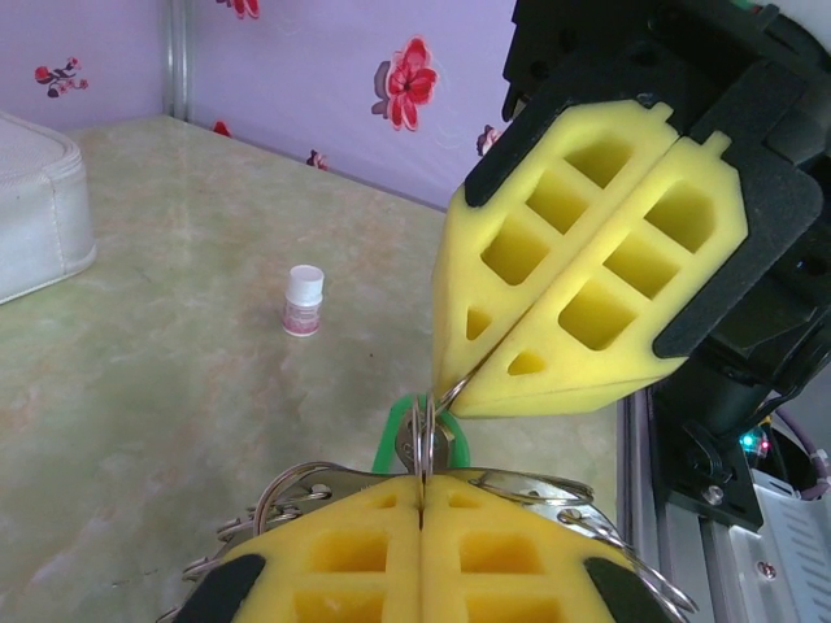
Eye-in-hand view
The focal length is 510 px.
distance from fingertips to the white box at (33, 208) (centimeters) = 37.3
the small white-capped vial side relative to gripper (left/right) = left
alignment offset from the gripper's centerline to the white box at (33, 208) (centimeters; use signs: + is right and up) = [-26.6, -3.4]
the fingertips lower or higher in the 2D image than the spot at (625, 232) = lower
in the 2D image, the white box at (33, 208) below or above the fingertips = above
